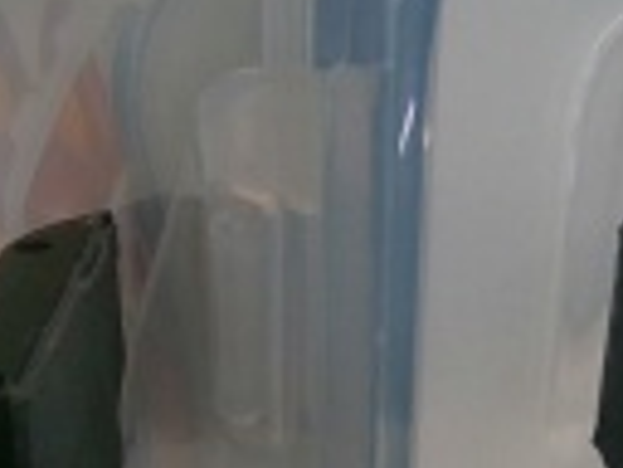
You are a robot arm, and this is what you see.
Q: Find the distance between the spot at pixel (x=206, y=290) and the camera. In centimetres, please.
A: It's about 10.3cm away.
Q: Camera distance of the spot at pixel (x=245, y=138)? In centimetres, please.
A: 9.5cm.
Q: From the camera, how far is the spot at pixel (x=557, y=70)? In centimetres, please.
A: 11.2cm.
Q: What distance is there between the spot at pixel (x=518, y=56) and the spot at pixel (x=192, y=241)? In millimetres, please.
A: Straight line: 36mm.
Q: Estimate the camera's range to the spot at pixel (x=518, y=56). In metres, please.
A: Around 0.104m.
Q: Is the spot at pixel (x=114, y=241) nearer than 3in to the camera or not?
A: No.
